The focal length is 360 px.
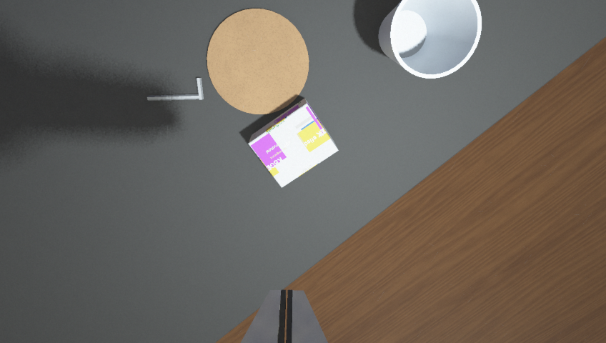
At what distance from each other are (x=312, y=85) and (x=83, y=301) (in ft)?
1.26

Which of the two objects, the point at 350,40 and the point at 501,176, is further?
the point at 501,176

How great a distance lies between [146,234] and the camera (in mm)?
423

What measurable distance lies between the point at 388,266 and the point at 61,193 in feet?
3.46

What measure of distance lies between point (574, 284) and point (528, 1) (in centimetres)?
133.6

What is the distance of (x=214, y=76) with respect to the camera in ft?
1.20

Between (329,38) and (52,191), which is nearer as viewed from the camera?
(329,38)

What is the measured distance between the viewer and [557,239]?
1234 mm

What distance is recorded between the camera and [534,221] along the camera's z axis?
3.964ft

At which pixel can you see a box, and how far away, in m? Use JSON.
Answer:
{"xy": [293, 143], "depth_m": 0.354}

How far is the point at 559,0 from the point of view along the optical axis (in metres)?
0.36

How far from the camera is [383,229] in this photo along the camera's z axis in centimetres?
119.5

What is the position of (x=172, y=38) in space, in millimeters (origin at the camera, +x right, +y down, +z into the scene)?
(-128, -130, 356)

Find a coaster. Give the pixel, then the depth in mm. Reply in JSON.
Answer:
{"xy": [258, 61], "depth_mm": 362}

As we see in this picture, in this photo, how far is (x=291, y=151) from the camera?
357 millimetres

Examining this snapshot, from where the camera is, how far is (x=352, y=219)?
1.402 feet

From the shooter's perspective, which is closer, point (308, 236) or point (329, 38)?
point (329, 38)

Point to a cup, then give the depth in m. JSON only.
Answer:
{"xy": [431, 35], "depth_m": 0.351}

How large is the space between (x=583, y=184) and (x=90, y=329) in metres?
1.39

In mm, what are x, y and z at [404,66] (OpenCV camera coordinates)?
(82, -85, 290)

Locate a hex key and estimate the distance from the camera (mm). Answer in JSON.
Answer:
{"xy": [181, 96], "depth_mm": 369}
